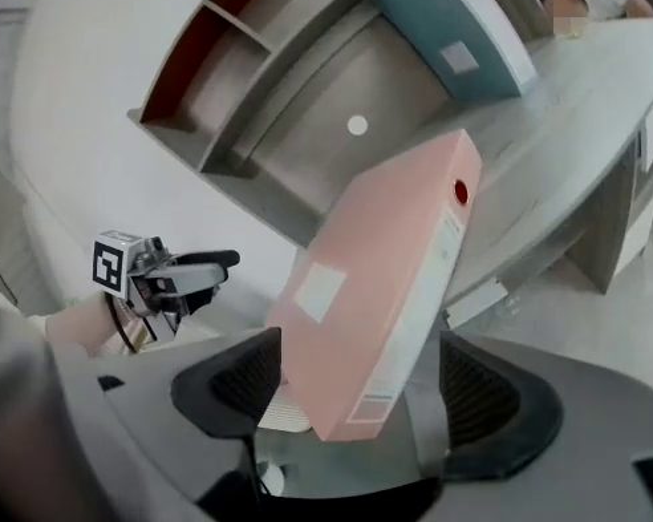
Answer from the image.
### Quick one: depth of point (413, 109)? (in cm) A rough figure will do. Number only.
40

### Point (303, 60) — depth? (in cm) A rough figure will do. Number only.
34

### How far from the camera would you say point (300, 205) is? (in cm) A rough figure will do. Number only.
60

### Estimate the camera's range to point (449, 118). (in cm) A rough figure will do. Number only.
31

